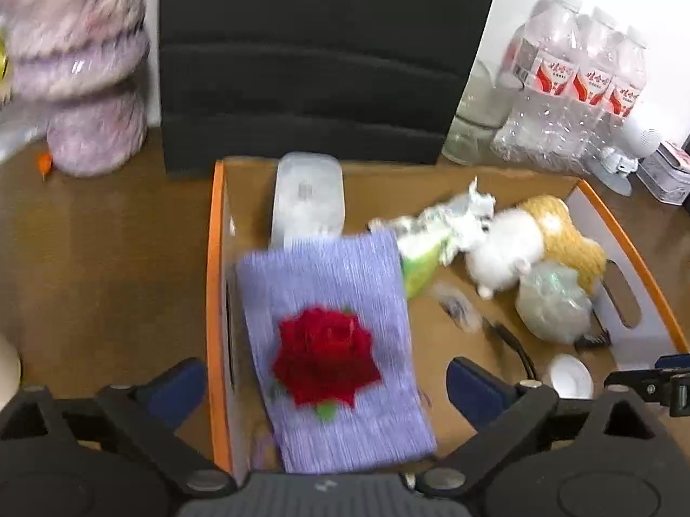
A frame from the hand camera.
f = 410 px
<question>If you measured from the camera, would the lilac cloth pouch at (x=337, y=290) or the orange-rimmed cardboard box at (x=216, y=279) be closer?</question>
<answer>the orange-rimmed cardboard box</answer>
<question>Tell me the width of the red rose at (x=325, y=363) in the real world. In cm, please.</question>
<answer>5.2 centimetres</answer>
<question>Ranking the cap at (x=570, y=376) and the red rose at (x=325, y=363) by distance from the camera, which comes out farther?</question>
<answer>the cap</answer>
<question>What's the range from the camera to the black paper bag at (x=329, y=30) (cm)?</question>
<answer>26.7 centimetres</answer>
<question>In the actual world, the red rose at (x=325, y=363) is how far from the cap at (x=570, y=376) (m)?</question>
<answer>0.184 metres</answer>
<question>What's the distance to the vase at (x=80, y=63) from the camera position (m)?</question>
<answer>0.243 metres</answer>
